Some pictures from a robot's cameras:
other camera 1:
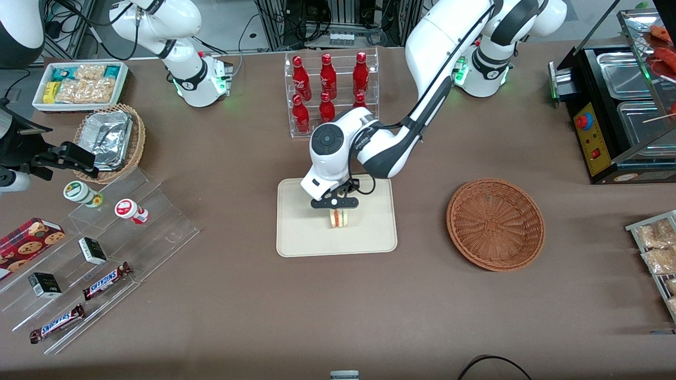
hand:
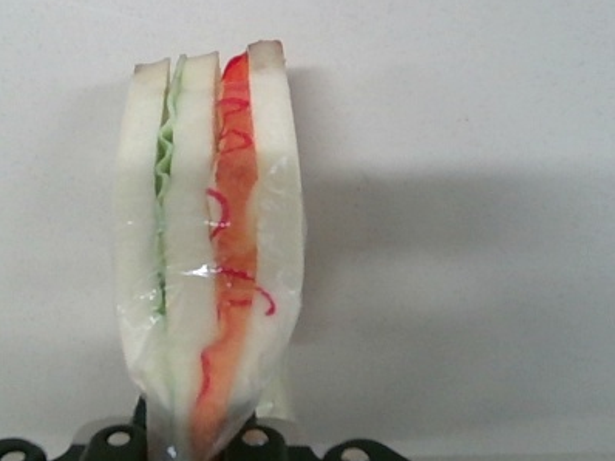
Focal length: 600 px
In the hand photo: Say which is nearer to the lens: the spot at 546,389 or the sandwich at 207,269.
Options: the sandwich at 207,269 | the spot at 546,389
the sandwich at 207,269
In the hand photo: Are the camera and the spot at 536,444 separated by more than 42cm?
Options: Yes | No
No
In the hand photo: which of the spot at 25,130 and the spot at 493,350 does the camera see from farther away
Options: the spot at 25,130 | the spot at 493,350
the spot at 493,350
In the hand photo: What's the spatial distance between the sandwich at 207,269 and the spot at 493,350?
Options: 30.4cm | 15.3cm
15.3cm
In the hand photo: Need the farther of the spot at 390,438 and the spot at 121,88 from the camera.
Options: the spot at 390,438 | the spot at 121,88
the spot at 390,438
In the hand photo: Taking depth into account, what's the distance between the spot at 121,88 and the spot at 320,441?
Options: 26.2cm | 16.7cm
16.7cm
